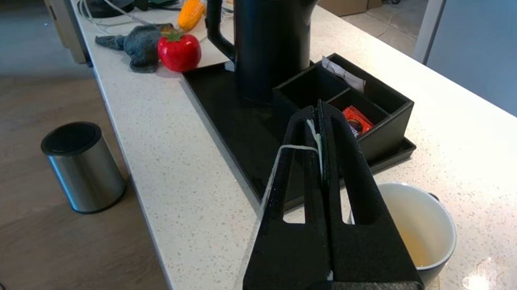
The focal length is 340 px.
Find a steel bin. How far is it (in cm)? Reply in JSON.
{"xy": [83, 165], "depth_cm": 132.2}
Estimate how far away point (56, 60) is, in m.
2.445
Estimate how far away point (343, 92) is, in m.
0.484
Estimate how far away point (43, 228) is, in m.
1.385
